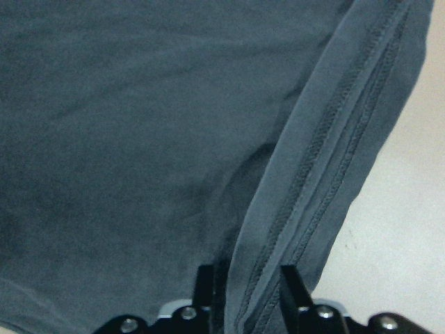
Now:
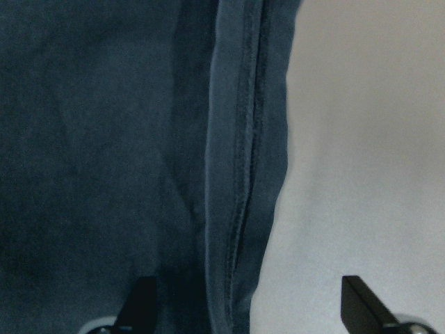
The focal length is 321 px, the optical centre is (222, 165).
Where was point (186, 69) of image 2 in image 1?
out of view
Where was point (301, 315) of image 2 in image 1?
out of view
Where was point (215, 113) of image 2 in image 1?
out of view
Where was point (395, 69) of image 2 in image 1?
out of view
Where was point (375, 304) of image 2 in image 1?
on the gripper
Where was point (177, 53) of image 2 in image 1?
out of view
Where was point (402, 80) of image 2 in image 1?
out of view
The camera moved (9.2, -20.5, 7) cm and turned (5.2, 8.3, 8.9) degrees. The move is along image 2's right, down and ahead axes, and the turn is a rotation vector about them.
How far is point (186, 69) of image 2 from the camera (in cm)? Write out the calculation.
Match in image 1: out of view, so can't triangulate
Depth by eye ≈ 18.8 cm
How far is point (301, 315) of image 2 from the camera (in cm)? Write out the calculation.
Match in image 1: out of view, so can't triangulate
Depth by eye ≈ 17.7 cm
